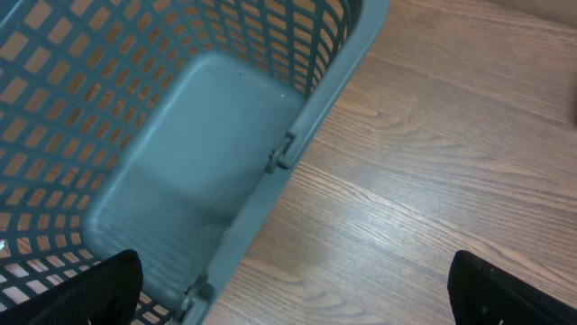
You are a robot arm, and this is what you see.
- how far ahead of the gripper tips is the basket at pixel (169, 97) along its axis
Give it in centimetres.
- 39.4 centimeters.
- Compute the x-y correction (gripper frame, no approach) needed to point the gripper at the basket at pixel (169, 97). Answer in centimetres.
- Left: 19.4 centimeters; down: 3.9 centimeters.
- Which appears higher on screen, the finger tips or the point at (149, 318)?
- The finger tips.
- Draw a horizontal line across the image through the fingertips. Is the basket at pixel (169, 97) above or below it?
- Above.
